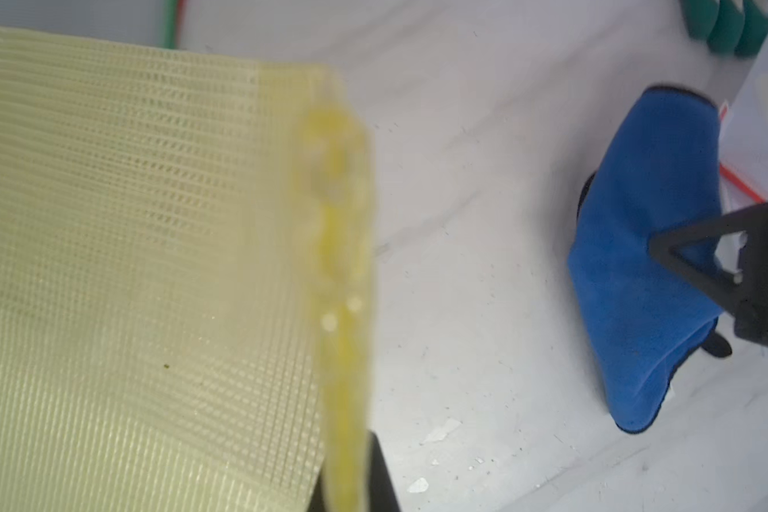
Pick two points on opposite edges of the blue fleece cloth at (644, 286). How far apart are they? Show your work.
True span ≈ 25.6 cm
Edge pixels: (643, 94), (645, 429)
Span in the image = √((645 - 643)² + (429 - 94)²) = 335 px
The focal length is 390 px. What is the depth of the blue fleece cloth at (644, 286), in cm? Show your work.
Distance = focal length · true span / span in the image = 390 · 25.6 / 335 = 29.8 cm
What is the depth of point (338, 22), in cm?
37.1
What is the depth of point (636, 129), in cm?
29.3
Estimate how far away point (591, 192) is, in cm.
31.6
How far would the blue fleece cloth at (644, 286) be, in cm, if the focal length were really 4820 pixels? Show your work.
Distance = focal length · true span / span in the image = 4820 · 25.6 / 335 = 368.3 cm
